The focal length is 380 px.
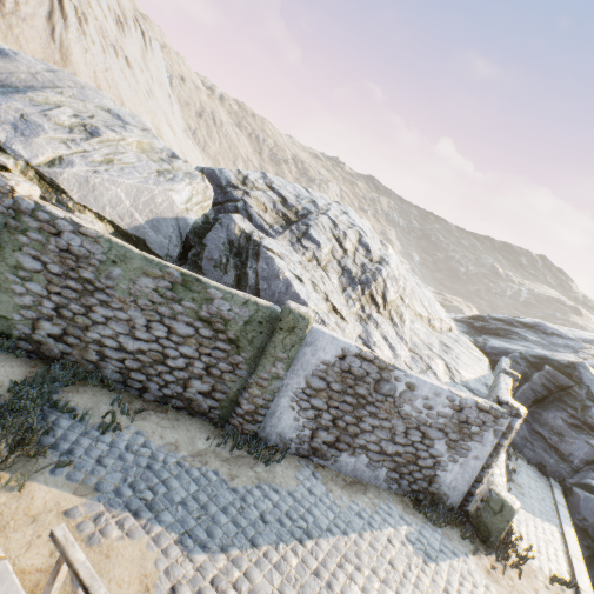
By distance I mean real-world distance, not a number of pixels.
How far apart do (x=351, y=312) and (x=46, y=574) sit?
11080 mm

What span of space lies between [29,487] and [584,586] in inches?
473

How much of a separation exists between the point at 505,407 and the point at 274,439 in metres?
5.71

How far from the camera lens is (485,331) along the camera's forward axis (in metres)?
26.7

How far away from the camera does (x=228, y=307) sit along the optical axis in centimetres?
823

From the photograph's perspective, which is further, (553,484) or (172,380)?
(553,484)

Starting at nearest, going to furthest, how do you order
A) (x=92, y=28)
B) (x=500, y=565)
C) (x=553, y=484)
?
(x=500, y=565) → (x=553, y=484) → (x=92, y=28)

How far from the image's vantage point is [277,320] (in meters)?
8.30

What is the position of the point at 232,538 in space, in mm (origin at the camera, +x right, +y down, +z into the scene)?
(-1010, 3867, 6391)

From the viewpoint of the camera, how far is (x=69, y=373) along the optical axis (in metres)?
8.24

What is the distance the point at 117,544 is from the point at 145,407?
314 centimetres

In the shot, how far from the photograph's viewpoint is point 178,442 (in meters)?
7.87

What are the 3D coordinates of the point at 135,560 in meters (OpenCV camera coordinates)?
(-2.14, 3.53, 5.46)

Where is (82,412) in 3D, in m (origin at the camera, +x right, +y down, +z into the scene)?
(-3.88, 2.09, 7.33)

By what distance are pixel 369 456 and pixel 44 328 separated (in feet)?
25.4

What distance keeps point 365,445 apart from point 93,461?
5631mm

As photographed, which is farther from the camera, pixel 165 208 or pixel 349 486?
pixel 165 208

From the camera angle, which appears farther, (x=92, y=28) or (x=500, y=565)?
(x=92, y=28)

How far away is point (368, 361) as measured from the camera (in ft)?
28.3

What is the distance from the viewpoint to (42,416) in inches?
277

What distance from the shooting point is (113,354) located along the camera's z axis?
27.6ft

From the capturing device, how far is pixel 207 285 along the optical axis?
8129 mm

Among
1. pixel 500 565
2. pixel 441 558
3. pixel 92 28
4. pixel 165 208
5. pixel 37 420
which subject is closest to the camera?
pixel 37 420
